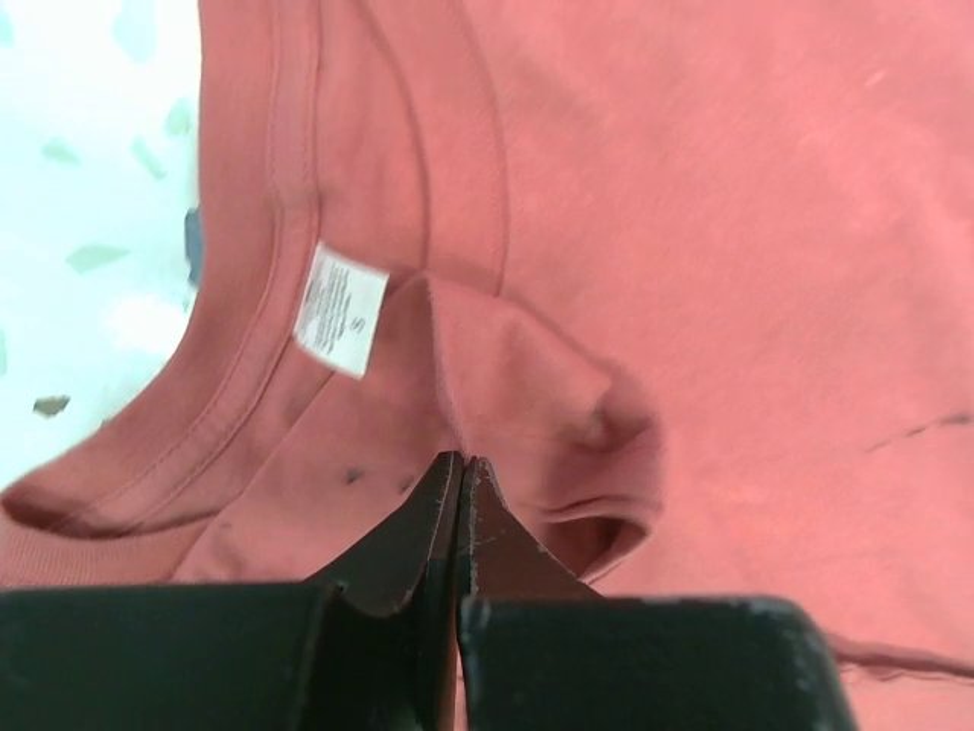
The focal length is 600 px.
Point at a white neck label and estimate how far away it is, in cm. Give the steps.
Position in the image: (338, 309)
Opposite edges: (325, 364), (354, 262)
Span in the image = √((354 − 325)² + (364 − 262)²) = 106 px
Physical span ≈ 2.6 cm
Depth = focal length × physical span ÷ span in the image = 600 × 2.6 ÷ 106 = 14.7 cm
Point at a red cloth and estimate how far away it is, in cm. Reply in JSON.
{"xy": [716, 229], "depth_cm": 17.7}
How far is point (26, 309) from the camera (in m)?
0.15
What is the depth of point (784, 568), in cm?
21.3
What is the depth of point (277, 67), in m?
0.15
